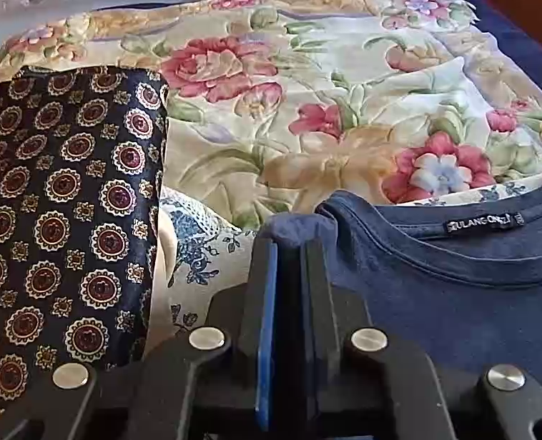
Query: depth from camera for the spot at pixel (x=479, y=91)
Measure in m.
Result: approx. 0.82 m
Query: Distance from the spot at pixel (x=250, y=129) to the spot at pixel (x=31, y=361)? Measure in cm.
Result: approx. 67 cm
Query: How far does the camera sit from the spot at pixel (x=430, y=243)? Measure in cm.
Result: approx. 26 cm
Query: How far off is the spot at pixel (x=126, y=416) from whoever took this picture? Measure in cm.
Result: approx. 7 cm
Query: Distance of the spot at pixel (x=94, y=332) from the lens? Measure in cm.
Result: approx. 14 cm
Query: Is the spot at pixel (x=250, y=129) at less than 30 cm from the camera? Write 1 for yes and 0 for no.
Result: 0
